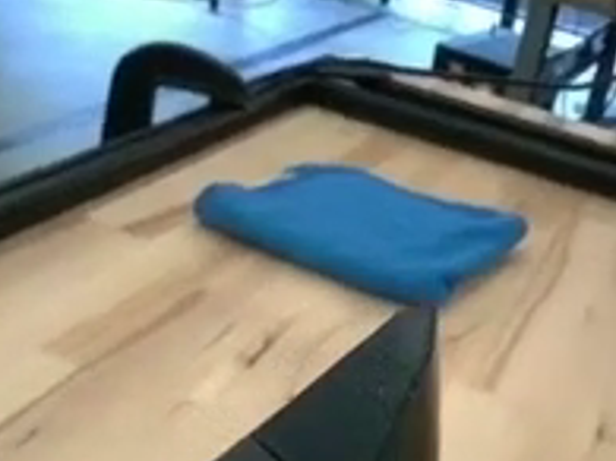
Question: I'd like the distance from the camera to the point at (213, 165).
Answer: 26.0 in

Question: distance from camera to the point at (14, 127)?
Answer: 114.4 in

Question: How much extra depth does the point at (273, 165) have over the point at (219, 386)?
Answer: 9.5 in

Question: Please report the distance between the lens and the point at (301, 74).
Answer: 32.5 in

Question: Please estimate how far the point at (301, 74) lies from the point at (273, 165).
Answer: 6.7 in

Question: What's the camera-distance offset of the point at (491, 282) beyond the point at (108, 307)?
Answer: 3.6 in

